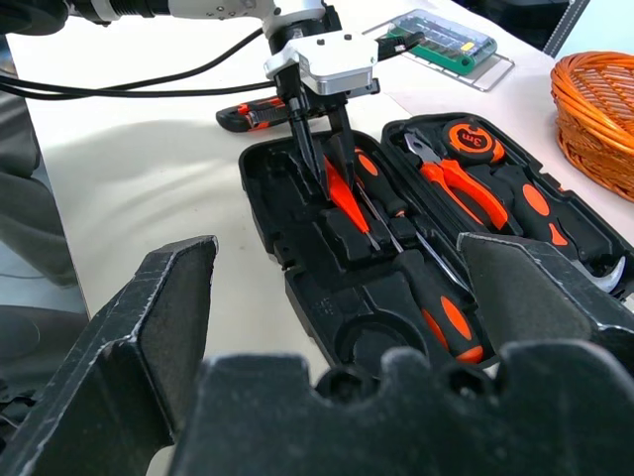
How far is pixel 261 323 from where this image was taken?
0.846 ft

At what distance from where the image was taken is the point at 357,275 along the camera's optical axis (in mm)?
280

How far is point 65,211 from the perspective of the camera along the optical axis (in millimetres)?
296

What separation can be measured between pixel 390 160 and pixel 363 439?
33.5cm

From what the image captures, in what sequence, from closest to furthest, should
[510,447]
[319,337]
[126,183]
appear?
1. [510,447]
2. [319,337]
3. [126,183]

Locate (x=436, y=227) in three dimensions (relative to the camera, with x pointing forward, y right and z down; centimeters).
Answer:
(31.2, 10.0, -0.7)

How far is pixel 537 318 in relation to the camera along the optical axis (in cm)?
6.9

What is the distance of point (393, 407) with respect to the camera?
4.4 centimetres

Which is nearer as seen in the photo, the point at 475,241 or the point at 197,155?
the point at 475,241

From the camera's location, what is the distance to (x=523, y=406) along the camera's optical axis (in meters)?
0.044

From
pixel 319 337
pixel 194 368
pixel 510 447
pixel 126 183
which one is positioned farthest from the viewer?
pixel 126 183

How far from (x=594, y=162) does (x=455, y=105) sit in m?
0.173

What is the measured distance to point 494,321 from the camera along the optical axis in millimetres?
86

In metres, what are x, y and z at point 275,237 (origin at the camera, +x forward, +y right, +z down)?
(0.292, -0.027, 0.001)

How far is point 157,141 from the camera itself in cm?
36.5

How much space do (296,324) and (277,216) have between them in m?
0.089

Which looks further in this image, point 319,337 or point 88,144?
point 88,144

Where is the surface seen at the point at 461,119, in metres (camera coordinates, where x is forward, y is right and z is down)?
(0.414, 0.159, -0.124)

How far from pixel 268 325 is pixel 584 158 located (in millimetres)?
380

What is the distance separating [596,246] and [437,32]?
0.403m

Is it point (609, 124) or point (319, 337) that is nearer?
point (319, 337)

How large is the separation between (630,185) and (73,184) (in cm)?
51.3

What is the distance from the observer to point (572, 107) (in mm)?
380
